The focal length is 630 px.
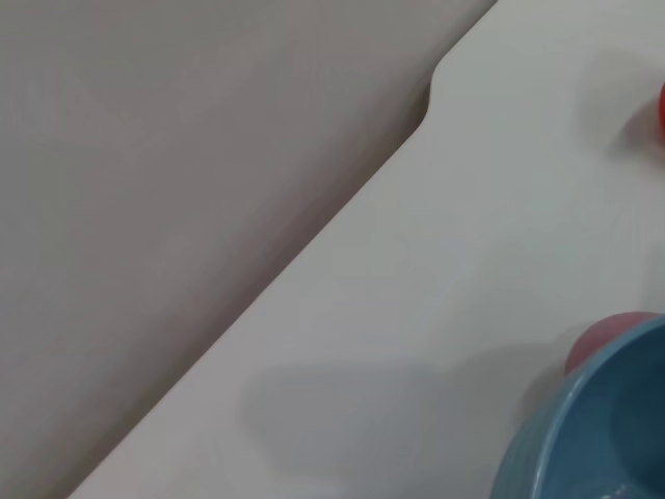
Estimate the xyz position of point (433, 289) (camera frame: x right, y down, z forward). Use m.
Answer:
(0.062, 0.021, 0.362)

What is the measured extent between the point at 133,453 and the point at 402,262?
0.602 ft

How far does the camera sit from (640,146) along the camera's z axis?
38.7 cm

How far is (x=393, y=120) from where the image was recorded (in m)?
0.456

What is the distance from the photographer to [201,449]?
1.107 ft

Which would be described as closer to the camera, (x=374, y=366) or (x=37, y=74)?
(x=37, y=74)

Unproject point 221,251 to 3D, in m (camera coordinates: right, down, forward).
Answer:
(-0.062, -0.001, 0.378)

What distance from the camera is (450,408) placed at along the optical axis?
1.063ft

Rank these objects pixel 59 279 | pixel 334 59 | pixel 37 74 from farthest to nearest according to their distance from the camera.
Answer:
pixel 334 59 > pixel 59 279 > pixel 37 74

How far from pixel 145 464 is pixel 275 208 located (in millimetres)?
166

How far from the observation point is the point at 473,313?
0.349 m

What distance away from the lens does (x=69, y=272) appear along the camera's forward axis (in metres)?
0.297

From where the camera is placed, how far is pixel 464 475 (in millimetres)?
305

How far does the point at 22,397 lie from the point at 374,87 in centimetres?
27.7

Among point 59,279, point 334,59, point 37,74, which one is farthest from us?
point 334,59

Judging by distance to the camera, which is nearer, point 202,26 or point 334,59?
point 202,26

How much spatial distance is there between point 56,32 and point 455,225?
0.239m

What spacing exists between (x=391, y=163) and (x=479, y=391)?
16.3cm

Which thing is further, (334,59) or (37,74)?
(334,59)

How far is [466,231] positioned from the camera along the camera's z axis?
1.242ft

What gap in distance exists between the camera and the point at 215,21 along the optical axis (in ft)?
0.954

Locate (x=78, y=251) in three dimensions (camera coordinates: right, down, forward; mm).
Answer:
(-114, -1, 295)

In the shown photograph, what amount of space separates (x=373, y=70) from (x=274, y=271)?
0.487ft
